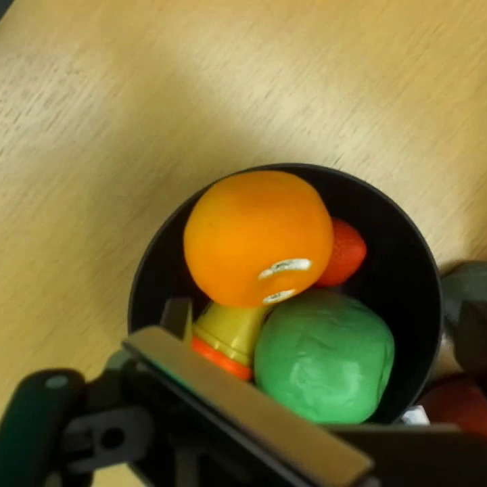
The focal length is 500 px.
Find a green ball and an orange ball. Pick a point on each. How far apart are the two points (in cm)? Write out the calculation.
Green ball: at (329, 358), depth ~ 26.1 cm
Orange ball: at (257, 230), depth ~ 22.1 cm
Offset across the image ~ 7.7 cm
Depth offset = 26.1 - 22.1 = 4.0 cm
Distance = sqrt(offset across the image**2 + depth offset**2) = sqrt(7.7**2 + 4.0**2) = 8.7 cm
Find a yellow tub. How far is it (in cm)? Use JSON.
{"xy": [235, 328], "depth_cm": 28.9}
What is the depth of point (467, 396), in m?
0.307
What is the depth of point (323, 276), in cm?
29.0
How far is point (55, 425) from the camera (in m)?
0.090
